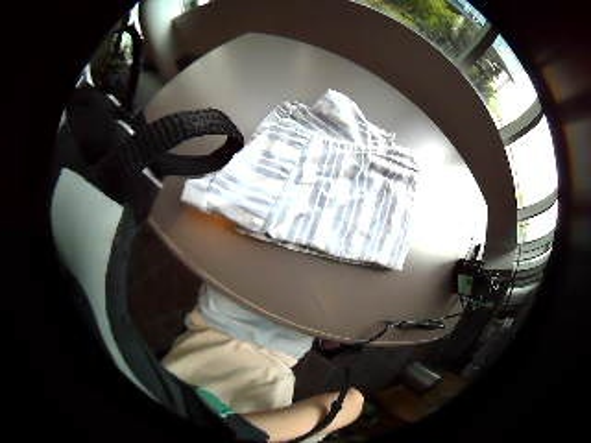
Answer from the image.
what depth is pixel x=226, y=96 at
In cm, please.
Roughly 32.1 cm.

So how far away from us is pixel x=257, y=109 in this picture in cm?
Roughly 31.7 cm.

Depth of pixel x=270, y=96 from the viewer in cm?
Roughly 32.3 cm.

